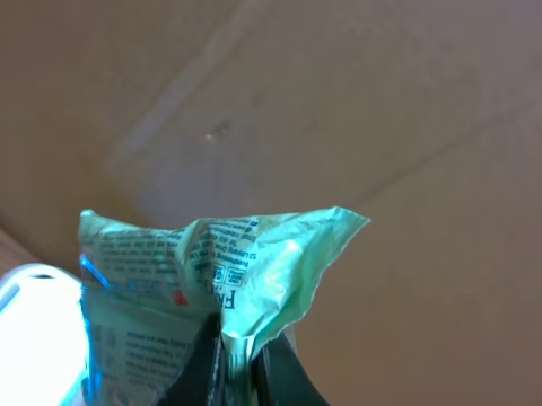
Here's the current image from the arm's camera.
Question: Determine the distance from the point at column 176, row 283 to the point at column 277, row 344. (Unit: centimetres)
Answer: 3.3 cm

Question: what depth is the point at column 130, row 178 at
(Unit: centimetres)
Answer: 27.3 cm

Question: What's the range from the camera to the point at column 99, row 201? (Unit: centimetres)
Answer: 28.9 cm

Question: What is the distance between the point at column 99, row 201 and the point at column 89, row 17, measured point to point? (Unit: centimetres)
Answer: 13.7 cm

Question: Estimate how far from the lens the point at column 277, row 344 is. (Unit: centimetres)
Answer: 7.5 cm

Question: How much distance separates the camera from the point at column 89, row 17? (Unit: centimetres)
Answer: 22.2 cm

